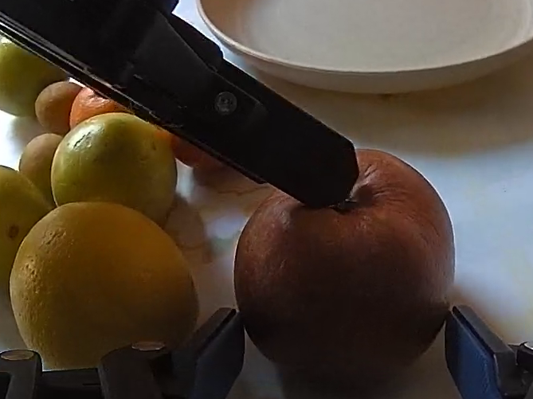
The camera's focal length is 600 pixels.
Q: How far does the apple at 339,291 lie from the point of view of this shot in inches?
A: About 4.8 inches from the camera.
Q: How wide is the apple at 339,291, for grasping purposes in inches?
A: My estimate is 2.1 inches.
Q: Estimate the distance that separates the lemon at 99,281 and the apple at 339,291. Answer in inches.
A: The distance is about 2.8 inches.
